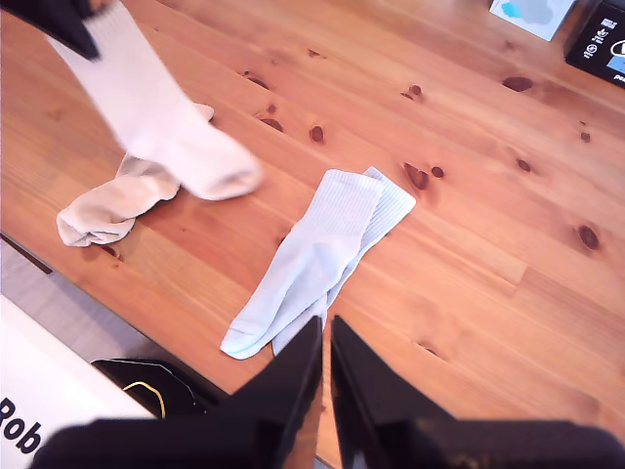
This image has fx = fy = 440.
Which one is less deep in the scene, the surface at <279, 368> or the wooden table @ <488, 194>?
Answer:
the surface at <279, 368>
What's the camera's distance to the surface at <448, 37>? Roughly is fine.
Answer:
63 cm
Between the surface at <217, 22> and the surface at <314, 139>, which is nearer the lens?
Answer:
the surface at <314, 139>
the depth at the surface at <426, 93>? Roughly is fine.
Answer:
57 cm
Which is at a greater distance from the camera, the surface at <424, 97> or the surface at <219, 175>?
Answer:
the surface at <424, 97>
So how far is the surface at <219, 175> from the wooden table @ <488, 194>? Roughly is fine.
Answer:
30 cm
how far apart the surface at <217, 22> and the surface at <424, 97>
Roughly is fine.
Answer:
30 cm
